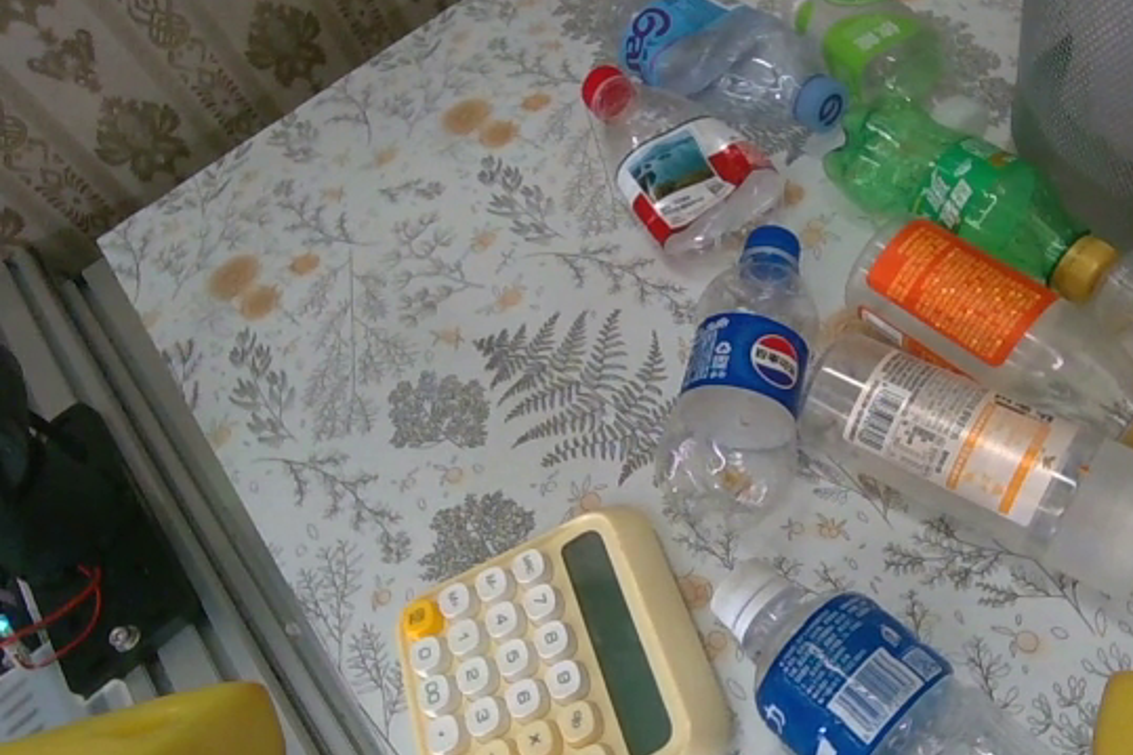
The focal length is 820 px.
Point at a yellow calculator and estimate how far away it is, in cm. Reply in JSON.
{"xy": [562, 688], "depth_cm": 34.3}
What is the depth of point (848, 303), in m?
0.404
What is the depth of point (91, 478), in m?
0.445
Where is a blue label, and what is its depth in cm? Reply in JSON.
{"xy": [852, 669], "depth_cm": 28.6}
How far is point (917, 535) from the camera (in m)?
0.373
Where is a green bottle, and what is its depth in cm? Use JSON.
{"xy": [904, 162], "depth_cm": 42.4}
